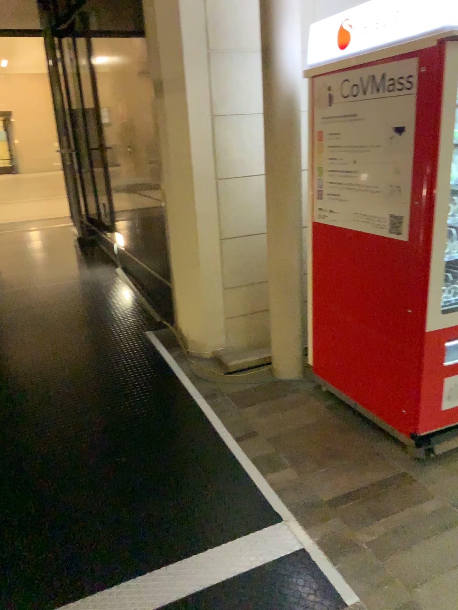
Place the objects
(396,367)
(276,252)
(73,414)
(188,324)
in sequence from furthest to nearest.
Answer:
(188,324) → (276,252) → (73,414) → (396,367)

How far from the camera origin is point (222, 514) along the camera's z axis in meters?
2.08

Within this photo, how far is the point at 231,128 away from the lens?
333 cm

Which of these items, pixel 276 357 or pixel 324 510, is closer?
pixel 324 510

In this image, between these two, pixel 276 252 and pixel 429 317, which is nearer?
pixel 429 317

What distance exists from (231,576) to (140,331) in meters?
2.27

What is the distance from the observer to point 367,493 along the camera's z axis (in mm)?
2225

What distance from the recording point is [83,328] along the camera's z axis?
12.7 feet

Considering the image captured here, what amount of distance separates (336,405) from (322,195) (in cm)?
121

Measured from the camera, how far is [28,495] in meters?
2.23

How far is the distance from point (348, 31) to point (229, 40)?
104 centimetres

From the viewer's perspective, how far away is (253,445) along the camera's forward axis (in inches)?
103

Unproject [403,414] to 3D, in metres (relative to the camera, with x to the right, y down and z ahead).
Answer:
(0.85, 0.56, 2.45)

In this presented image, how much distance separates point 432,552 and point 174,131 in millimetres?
2681

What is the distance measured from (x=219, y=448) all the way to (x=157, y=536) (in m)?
0.59

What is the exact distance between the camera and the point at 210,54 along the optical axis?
314 centimetres

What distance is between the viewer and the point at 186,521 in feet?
6.74

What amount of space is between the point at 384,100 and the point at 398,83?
0.33 ft

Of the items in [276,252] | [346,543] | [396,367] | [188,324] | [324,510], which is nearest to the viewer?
[346,543]

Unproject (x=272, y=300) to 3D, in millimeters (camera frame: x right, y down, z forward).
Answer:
(275, 12, 3168)

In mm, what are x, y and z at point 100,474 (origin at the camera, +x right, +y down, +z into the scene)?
(-591, 814, 2340)

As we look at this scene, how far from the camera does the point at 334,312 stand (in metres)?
2.86
